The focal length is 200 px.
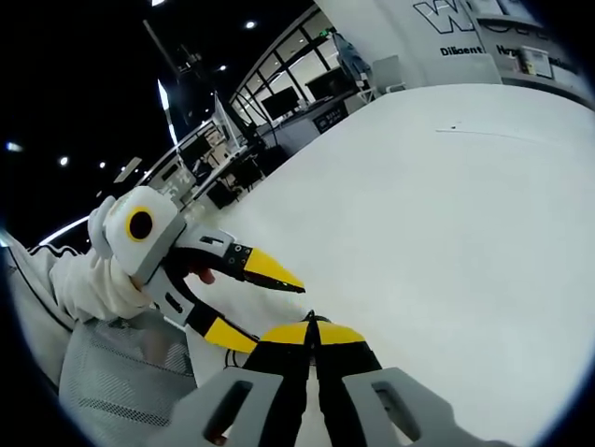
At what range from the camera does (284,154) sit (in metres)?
2.590

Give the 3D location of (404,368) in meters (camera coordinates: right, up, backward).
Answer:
(0.070, -0.096, -0.090)

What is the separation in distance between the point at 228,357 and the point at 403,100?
0.858 meters

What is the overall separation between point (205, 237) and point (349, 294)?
0.138 metres

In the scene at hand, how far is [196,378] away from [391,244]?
0.282 m

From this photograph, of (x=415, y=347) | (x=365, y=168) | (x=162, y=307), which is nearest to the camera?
(x=415, y=347)

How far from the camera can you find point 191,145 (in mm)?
3088

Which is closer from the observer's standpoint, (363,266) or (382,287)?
(382,287)

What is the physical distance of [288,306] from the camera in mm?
191

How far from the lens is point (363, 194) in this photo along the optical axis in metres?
0.262

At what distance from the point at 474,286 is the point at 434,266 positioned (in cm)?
4.0

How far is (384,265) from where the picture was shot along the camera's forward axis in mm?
164

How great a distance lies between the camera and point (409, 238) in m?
0.167

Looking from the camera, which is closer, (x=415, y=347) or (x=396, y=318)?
(x=415, y=347)

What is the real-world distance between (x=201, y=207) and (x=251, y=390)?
4681 millimetres

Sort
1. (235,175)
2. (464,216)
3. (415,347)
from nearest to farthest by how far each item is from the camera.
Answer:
1. (415,347)
2. (464,216)
3. (235,175)

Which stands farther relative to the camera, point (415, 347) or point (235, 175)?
point (235, 175)

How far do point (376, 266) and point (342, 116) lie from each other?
89.10 inches

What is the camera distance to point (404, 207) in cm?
20.0

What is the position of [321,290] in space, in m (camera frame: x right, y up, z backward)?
(0.023, -0.065, -0.184)

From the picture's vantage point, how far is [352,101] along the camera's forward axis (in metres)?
1.913

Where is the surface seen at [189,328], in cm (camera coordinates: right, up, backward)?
(-17.8, -16.7, -25.1)

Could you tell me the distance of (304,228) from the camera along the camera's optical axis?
0.278 m
